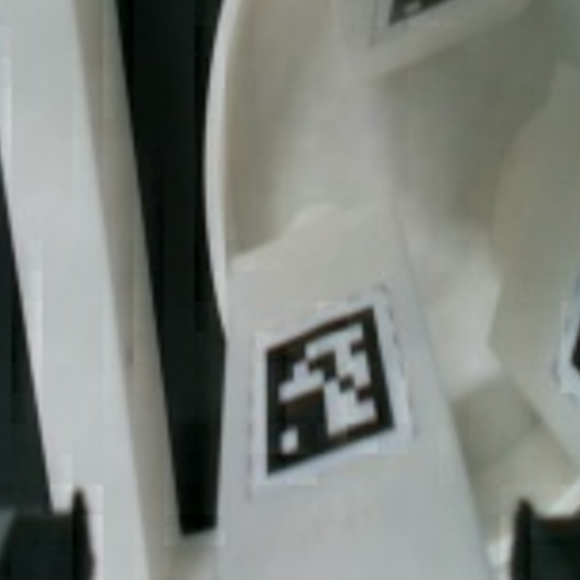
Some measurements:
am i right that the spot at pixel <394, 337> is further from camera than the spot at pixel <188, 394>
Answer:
no
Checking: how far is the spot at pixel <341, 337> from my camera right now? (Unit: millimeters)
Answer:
106
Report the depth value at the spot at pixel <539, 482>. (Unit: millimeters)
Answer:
142
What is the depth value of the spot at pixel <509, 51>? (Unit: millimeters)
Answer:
146
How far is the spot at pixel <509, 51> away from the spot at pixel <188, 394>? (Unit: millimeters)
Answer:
96
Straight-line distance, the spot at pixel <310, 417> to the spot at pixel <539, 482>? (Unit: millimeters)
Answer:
70
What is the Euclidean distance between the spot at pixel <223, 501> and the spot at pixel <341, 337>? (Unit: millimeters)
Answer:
27
